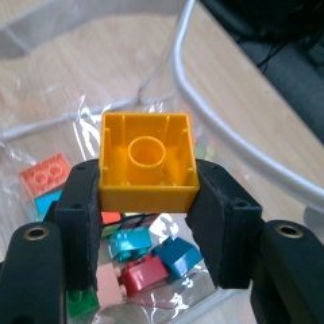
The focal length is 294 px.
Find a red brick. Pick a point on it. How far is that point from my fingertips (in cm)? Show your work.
Where the fingertips would meet: at (144, 184), depth ≈ 11.2 cm
Red brick: at (143, 274), depth ≈ 24.5 cm
Ahead = object depth − fingertip depth = 24.5 − 11.2 = 13.3 cm
Right of the fingertips ≈ 1.0 cm
Down from the fingertips ≈ 8.5 cm
Total distance = √(ahead² + right² + down²) = √(13.3² + 1.0² + 8.5²) = 15.8 cm
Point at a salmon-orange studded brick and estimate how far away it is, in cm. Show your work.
Location: (46, 174)
Opposite edges: (27, 186), (69, 163)
Size in the image = √((69 − 27)² + (186 − 163)²) = 48 px
Physical size ≈ 4.5 cm
Depth = focal length × physical size ÷ size in the image = 294 × 4.5 ÷ 48 = 27.6 cm
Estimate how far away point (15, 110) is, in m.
0.339
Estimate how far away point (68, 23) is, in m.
0.214
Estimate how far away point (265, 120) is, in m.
0.402
